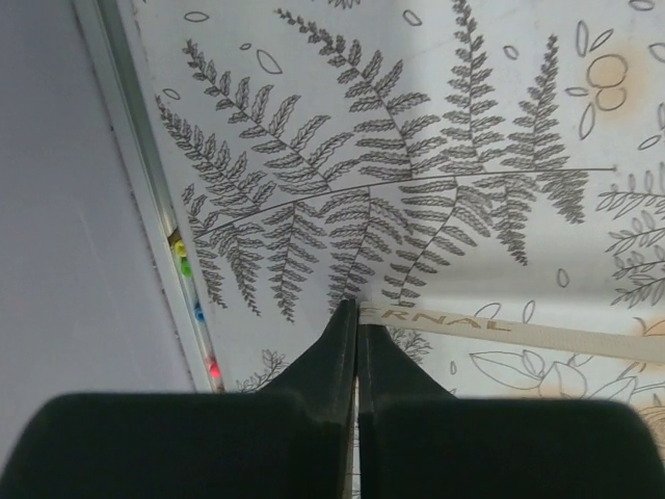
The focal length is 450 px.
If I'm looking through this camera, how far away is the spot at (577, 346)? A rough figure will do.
Somewhere near 14 cm.
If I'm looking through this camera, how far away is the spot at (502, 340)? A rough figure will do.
Somewhere near 15 cm.
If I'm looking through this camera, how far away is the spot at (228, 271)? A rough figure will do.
Somewhere near 16 cm.
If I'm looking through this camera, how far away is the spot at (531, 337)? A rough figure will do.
Somewhere near 14 cm.
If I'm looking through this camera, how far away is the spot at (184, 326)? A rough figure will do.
Somewhere near 21 cm.
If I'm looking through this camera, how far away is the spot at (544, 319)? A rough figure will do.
Somewhere near 14 cm.
